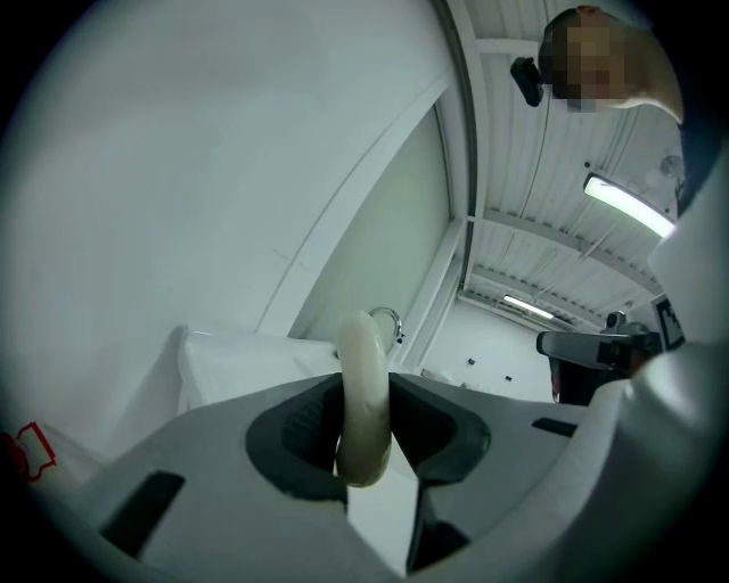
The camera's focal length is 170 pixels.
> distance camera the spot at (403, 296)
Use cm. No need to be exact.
162 cm or so.
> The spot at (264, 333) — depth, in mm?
It's about 394 mm away.
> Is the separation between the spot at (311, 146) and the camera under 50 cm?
yes
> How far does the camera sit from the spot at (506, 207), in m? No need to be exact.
About 1.78 m.
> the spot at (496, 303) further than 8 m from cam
no
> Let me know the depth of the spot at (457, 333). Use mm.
The spot at (457, 333) sits about 4916 mm away.
